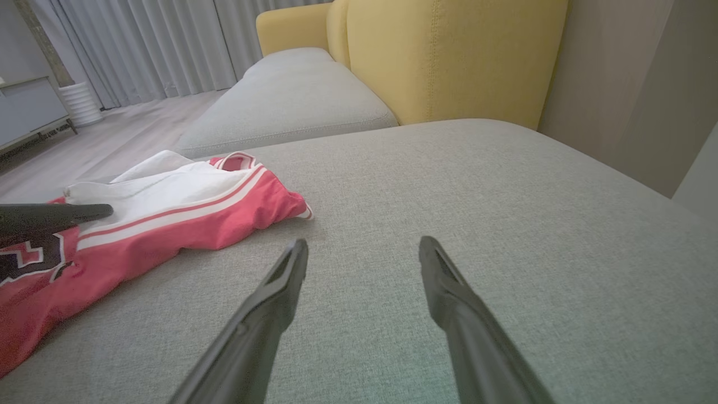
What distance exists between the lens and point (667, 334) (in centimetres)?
16.0

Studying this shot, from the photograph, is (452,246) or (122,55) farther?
(122,55)

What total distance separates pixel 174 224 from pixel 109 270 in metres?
0.055

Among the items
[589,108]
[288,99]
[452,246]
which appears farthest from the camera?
[288,99]

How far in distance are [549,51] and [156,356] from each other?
79.0cm

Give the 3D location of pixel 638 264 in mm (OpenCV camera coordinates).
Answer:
(207, 29, 198)

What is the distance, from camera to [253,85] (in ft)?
3.353

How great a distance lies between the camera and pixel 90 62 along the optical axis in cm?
294.5

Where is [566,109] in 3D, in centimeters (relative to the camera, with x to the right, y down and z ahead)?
(45.5, -25.3, 59.5)

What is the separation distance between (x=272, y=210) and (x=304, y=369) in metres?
0.129

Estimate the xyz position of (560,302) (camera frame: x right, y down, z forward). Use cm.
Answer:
(13.3, 5.1, 18.0)

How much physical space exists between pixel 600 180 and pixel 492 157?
0.112 meters

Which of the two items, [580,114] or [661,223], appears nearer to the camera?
[661,223]

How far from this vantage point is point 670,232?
220 millimetres

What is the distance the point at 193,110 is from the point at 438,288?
314.5 cm

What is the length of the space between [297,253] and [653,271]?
25.6 centimetres

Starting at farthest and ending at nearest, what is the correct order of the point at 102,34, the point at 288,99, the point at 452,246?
the point at 102,34
the point at 288,99
the point at 452,246

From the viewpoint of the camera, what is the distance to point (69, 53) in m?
2.685

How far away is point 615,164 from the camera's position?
534 mm

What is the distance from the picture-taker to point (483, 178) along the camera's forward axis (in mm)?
297

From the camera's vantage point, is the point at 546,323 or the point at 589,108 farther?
the point at 589,108

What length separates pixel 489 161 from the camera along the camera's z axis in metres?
0.328

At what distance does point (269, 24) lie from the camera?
2434mm
